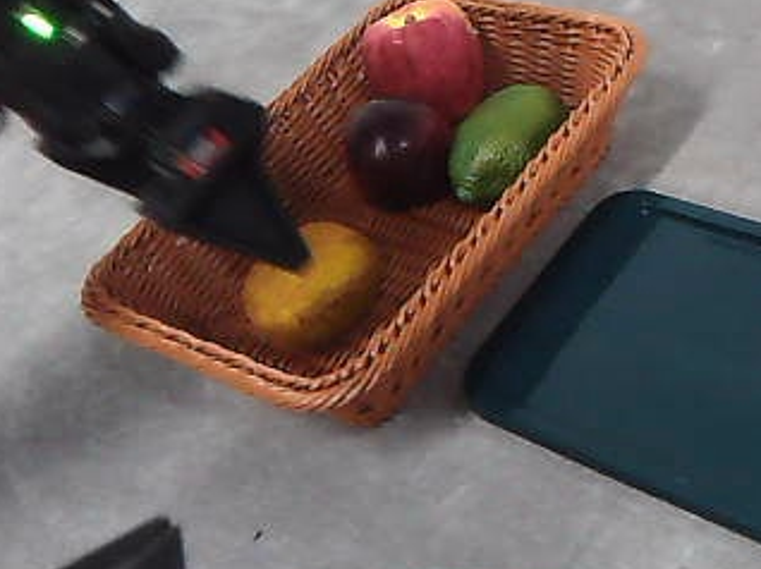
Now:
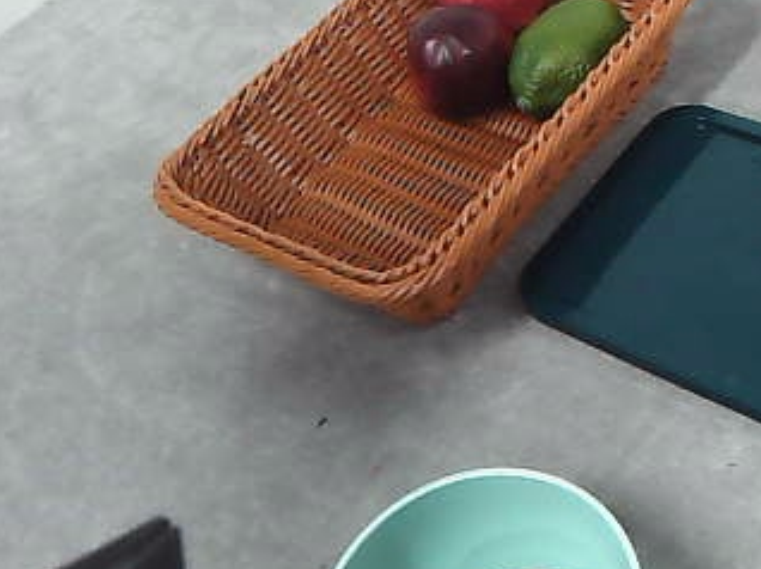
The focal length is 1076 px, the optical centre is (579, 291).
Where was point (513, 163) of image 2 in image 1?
[451, 259]
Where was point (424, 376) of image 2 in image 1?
[365, 482]
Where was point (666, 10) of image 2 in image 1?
[605, 97]
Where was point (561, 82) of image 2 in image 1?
[500, 173]
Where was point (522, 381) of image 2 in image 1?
[466, 484]
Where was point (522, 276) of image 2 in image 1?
[466, 372]
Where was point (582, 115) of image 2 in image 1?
[523, 205]
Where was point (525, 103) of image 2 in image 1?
[464, 194]
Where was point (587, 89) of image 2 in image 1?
[526, 180]
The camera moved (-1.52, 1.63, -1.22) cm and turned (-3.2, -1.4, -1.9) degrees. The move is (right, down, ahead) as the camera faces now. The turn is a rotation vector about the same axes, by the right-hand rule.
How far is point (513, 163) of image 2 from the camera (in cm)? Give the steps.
Same point in image 1: (451, 259)
Lens distortion: small
Without the rotation = (451, 259) rotated by (3.2, 1.4, 1.9) degrees = (479, 195)
Shift in x = 479 − 513 = -34 px
Pixels from centre = 479 − 579 = -100 px
Depth = (focal length × move right − pixels from centre × move ahead) / shift = (1076 × (-1.52) − (-100) × (-1.22)) / (-34) = (-1635.52 − 122) / (-34) = -1757.52 / (-34) = 51.7 cm
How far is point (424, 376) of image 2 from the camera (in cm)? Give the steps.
Same point in image 1: (365, 482)
Lens distortion: small
Without the rotation = (365, 482) rotated by (3.2, 1.4, 1.9) degrees = (389, 413)
Shift in y = 413 − 376 = 37 px
Pixels from centre = 413 − 291 = 122 px
Depth = (focal length × move down − pixels from centre × move ahead) / shift = (1076 × 1.63 − 122 × (-1.22)) / 37 = (1753.88 − (-148.84)) / 37 = 1902.72 / 37 = 51.4 cm
